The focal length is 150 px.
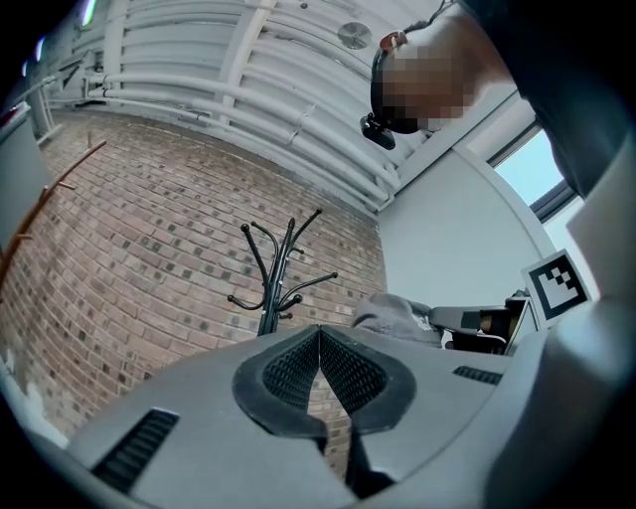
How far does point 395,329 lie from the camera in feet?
0.49

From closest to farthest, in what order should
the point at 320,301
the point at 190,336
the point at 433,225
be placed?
the point at 190,336, the point at 320,301, the point at 433,225

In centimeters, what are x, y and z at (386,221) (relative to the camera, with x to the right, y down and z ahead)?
(76.1, -34.8, 154.1)

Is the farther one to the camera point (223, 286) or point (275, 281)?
point (223, 286)

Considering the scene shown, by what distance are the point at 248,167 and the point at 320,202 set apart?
2.097 feet

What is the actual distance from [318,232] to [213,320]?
2.689 feet

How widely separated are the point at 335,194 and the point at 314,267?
882 mm

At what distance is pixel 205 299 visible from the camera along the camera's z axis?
20.91 inches

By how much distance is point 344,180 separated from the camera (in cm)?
130.5

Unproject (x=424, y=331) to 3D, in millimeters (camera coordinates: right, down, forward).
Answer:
(134, 97, 149)

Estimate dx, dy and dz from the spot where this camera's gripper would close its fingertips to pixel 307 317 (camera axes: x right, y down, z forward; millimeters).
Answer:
(-54, 281, 627)

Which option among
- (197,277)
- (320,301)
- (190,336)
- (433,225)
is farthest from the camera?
(433,225)

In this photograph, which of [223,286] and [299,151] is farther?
[299,151]

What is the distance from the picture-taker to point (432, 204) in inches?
43.75

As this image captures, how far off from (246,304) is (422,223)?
4.719 feet

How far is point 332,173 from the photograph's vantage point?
1239 millimetres

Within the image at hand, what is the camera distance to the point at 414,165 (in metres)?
1.21

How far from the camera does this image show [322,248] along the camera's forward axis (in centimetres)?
101.0

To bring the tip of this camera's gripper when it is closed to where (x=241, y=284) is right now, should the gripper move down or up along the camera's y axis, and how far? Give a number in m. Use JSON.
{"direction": "down", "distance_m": 0.094}

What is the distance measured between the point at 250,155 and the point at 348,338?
4.735ft

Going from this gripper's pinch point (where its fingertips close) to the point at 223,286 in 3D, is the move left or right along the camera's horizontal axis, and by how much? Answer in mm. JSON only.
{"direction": "left", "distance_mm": 421}

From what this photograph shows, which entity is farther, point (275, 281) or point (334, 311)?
point (334, 311)

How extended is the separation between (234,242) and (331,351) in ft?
2.51

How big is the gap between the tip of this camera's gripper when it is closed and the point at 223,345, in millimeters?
628

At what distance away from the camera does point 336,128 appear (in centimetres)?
118.4

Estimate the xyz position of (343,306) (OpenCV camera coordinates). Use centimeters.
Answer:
(16.3, 32.9, 87.9)

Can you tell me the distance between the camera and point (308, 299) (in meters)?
0.79
